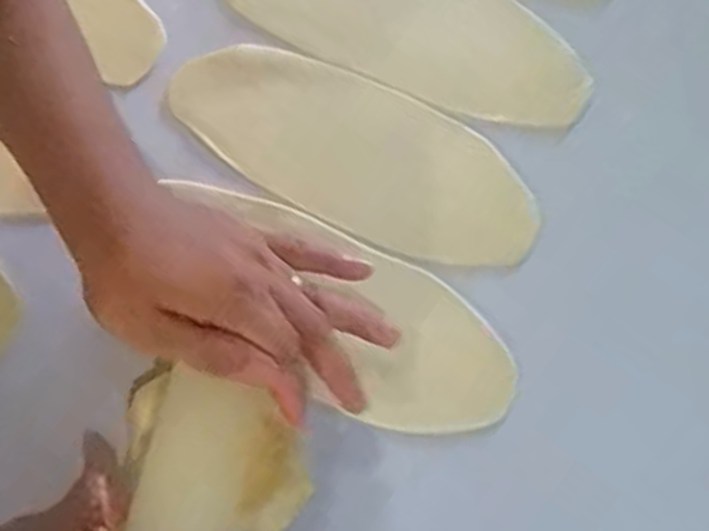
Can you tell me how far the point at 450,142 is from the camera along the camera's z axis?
0.520 meters

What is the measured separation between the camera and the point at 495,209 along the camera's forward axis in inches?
19.96

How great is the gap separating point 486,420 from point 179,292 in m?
0.187

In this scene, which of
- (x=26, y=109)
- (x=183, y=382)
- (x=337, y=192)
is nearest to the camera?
(x=26, y=109)

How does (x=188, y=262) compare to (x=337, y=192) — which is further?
(x=337, y=192)

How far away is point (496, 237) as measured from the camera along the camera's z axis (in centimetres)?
50.2

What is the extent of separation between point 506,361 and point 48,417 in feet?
0.806

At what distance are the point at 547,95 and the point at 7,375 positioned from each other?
0.346 m

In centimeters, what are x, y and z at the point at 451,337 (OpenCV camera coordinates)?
(5.2, 3.9, 49.3)

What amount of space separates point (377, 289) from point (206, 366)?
0.126 metres

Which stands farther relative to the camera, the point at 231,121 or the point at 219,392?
the point at 231,121

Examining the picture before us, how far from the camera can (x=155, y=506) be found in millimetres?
427

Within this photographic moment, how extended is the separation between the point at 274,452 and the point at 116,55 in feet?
0.820

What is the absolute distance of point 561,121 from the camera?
52.2 cm

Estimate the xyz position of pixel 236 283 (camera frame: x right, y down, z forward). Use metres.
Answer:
(-0.055, 0.008, 0.402)

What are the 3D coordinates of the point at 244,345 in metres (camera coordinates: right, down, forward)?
(-0.051, 0.037, 0.403)

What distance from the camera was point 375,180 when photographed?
509mm

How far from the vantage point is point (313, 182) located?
50.6 cm

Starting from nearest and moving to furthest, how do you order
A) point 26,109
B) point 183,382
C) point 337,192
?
point 26,109, point 183,382, point 337,192

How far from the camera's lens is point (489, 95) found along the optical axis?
0.527 metres

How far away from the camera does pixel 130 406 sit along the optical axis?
452mm

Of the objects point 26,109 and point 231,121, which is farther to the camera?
point 231,121

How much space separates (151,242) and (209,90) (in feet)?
0.493
